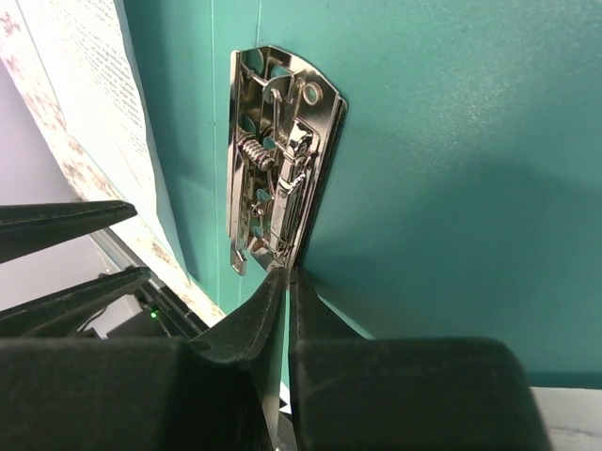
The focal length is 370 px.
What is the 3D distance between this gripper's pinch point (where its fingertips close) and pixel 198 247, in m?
0.100

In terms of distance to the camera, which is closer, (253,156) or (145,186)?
(253,156)

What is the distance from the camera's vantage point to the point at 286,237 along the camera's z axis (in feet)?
0.433

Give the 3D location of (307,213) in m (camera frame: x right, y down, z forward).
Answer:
(0.001, -0.004, 0.118)

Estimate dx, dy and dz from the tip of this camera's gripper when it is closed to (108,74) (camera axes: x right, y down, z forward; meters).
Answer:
(-0.098, -0.101, 0.046)

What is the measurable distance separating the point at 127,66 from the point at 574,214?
7.17 inches

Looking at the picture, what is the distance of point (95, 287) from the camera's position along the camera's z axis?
0.130 m

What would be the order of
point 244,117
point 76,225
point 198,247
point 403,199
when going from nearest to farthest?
point 403,199 < point 244,117 < point 76,225 < point 198,247

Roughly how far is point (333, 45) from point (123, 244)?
0.444 meters

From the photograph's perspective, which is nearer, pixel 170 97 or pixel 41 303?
pixel 41 303

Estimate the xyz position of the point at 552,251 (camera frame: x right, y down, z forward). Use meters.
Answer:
(0.049, 0.005, 0.072)

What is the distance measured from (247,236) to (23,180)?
52.6cm

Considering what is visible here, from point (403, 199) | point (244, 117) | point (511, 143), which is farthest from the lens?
point (244, 117)

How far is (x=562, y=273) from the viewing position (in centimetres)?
7.2

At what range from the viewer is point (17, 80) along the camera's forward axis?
0.416 metres

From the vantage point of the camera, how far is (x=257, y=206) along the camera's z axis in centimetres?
13.3

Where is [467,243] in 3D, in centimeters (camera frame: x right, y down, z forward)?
(3.8, 0.4, 8.5)

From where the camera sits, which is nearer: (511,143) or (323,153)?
(511,143)

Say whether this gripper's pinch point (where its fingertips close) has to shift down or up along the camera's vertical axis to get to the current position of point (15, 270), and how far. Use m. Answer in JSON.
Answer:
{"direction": "down", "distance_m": 0.046}

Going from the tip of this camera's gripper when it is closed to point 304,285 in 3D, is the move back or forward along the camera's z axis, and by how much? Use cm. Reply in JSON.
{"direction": "back", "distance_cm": 2.7}

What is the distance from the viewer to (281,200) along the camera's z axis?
0.120 m

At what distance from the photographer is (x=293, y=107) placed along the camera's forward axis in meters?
0.099

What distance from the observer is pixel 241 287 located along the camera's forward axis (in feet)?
0.684

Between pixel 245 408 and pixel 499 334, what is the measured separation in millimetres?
66

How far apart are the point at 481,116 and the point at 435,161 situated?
0.014 meters

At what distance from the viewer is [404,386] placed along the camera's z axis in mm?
31

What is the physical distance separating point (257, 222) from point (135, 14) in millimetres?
97
